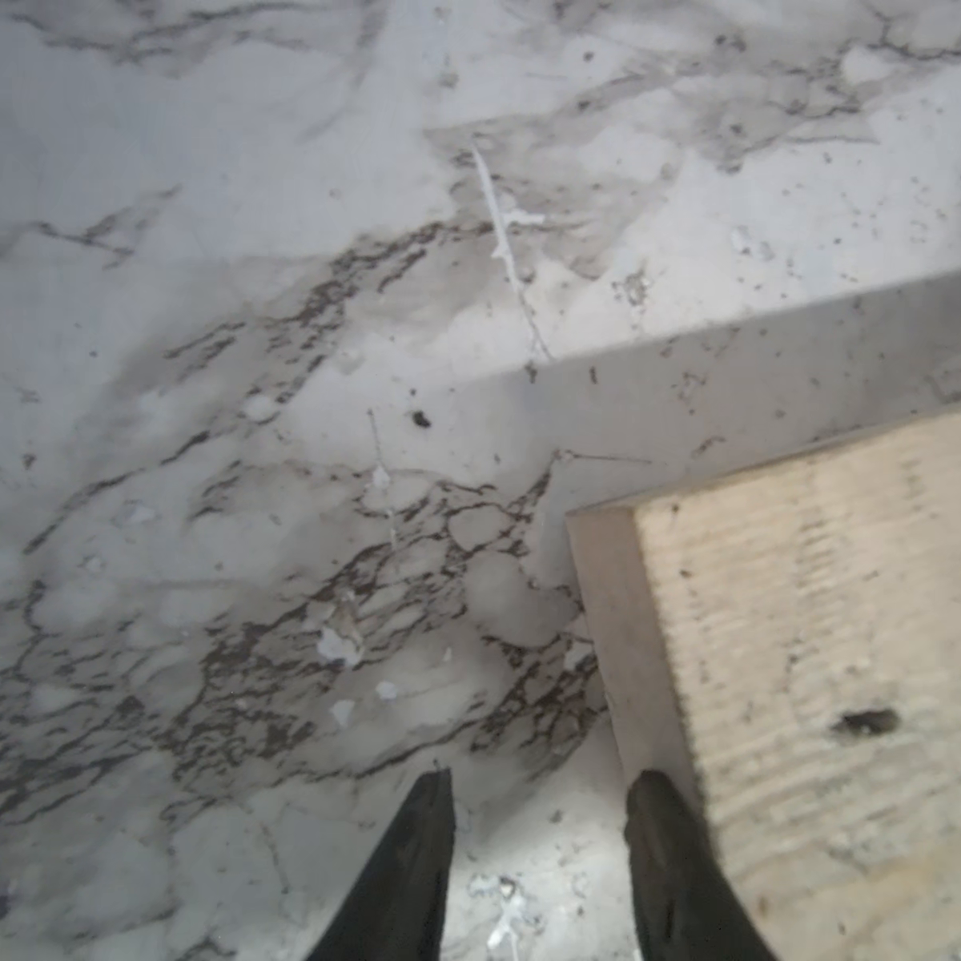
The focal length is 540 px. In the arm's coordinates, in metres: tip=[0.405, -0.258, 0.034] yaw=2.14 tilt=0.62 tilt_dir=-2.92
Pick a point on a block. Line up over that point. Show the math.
Block: pixel (922, 665)
Spot straight below the gripper: (512, 756)
Offset right in the picture ≈ 0.063 m
Offset up in the picture ≈ 0.021 m
Picture right, in the arm's axes = (cos(yaw), sin(yaw)) = (cos(2.14), sin(2.14)) = (-0.539, 0.842)
Picture up, in the arm's axes = (-sin(yaw), cos(yaw)) = (-0.842, -0.539)
Move = offset right * picture right + offset up * picture up = 0.063 * (-0.539, 0.842) + 0.021 * (-0.842, -0.539) = (-0.052, 0.042) m
Target = tip + move = (0.405, -0.258) + (-0.052, 0.042) = (0.353, -0.216) m
Length of the move = sqrt((-0.052)^2 + 0.042^2) = 0.067 m
Lined up to begin with (within 0.02 m)? 0.067 >= 0.02, so no
